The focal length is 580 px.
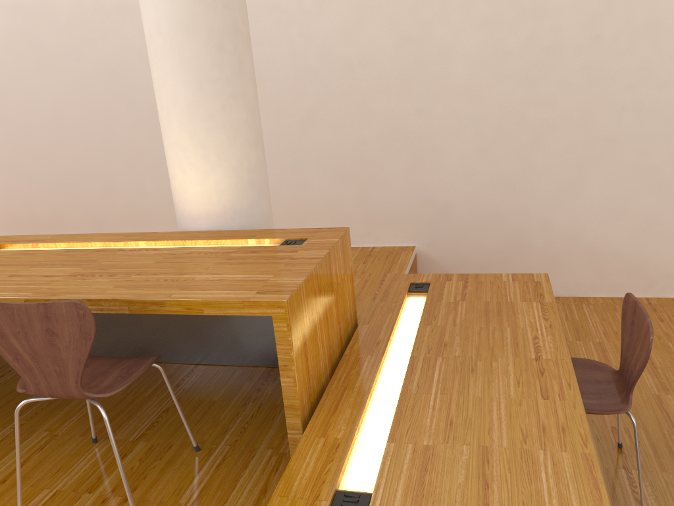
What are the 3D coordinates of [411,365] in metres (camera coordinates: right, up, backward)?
(0.25, -0.38, -1.95)

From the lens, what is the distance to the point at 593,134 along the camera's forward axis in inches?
141

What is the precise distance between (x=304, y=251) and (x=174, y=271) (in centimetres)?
44

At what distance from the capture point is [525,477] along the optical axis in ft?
4.52

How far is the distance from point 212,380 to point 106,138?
107 inches

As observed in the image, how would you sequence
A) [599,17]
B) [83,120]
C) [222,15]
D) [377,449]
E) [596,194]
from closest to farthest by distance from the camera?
[377,449], [222,15], [599,17], [596,194], [83,120]

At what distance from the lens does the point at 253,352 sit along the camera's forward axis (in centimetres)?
252

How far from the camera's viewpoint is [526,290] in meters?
2.49

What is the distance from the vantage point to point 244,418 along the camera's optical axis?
2.15 metres

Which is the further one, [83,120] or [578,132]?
[83,120]

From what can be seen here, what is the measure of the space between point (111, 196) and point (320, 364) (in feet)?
10.8

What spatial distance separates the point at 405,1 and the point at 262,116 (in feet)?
3.97

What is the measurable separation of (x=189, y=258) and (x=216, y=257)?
0.32ft

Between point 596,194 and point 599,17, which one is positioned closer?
point 599,17

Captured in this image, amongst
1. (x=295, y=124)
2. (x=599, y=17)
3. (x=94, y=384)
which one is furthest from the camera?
(x=295, y=124)

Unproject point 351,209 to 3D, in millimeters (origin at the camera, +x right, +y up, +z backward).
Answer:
(100, 309, -4116)

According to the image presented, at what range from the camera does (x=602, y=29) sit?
11.2ft

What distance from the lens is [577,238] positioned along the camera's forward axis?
12.5 ft

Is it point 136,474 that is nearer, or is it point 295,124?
point 136,474

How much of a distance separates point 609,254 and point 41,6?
4.32 m

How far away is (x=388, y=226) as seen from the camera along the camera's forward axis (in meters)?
4.09

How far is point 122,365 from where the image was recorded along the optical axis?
6.00 feet

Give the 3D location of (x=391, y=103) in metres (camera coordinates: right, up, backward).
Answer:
(0.36, 0.98, -3.83)
